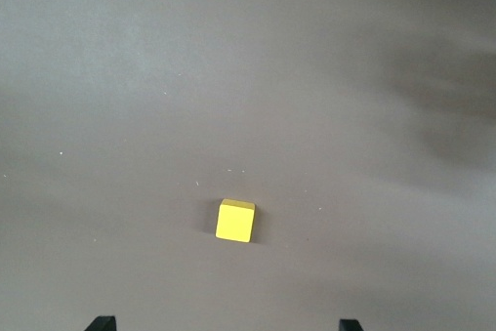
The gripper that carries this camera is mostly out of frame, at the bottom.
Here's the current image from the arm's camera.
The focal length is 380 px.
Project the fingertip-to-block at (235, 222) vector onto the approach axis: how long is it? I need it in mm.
390 millimeters

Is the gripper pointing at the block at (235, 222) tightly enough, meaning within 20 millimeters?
nope

